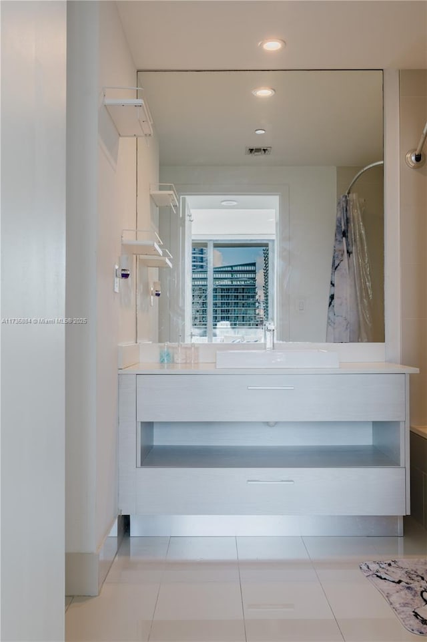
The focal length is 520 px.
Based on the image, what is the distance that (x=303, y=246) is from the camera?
9.38 feet

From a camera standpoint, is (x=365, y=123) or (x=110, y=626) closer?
(x=110, y=626)

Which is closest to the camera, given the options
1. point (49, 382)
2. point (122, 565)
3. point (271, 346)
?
point (49, 382)

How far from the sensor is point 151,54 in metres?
2.61

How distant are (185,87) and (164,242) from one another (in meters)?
0.84

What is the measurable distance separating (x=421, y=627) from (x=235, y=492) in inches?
35.4

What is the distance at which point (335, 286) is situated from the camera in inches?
113

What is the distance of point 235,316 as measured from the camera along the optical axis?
2824mm

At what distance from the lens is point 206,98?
2.82 metres

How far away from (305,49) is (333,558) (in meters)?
2.38

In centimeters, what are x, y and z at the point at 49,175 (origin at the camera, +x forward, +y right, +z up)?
(106, -34, 30)

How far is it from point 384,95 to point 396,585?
2.39 m

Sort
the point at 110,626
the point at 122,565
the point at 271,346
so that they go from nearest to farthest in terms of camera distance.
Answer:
the point at 110,626, the point at 122,565, the point at 271,346

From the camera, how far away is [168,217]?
112 inches

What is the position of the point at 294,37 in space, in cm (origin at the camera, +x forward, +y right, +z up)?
(246, 38, 134)

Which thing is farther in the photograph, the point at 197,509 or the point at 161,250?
the point at 161,250

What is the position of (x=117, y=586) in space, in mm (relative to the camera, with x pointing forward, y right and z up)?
(1974, -364, -1006)

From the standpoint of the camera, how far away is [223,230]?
2801mm

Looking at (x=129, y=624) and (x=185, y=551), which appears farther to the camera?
(x=185, y=551)

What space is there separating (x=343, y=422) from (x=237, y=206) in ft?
4.28

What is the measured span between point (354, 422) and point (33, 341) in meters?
2.23

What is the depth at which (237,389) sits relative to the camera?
2361mm

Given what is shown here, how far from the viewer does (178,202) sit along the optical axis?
9.29ft
